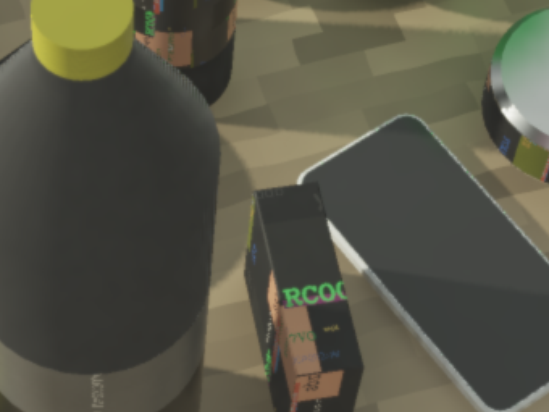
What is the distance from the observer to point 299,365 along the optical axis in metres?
0.79

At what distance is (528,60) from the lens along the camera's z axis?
91.7cm

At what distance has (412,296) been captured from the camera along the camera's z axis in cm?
88.2

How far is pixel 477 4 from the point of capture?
0.97 meters

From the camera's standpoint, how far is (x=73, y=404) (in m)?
0.71

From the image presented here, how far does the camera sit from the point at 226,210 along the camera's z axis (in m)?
0.91

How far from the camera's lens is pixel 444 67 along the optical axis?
955 mm
